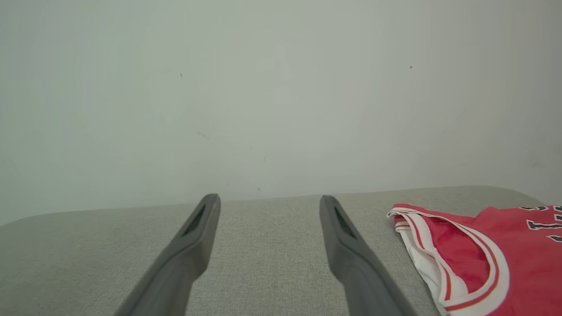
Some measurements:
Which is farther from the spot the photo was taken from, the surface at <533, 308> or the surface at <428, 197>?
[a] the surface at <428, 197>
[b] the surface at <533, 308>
a

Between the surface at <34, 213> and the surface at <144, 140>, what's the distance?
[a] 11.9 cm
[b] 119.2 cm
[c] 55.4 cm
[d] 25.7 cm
c

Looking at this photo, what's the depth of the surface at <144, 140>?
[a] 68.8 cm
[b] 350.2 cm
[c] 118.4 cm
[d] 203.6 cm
a

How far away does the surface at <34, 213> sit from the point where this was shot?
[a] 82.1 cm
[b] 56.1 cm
a

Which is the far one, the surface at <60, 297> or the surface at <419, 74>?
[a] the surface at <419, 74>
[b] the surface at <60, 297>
a

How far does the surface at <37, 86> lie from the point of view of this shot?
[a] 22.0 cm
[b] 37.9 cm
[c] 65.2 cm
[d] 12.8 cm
c

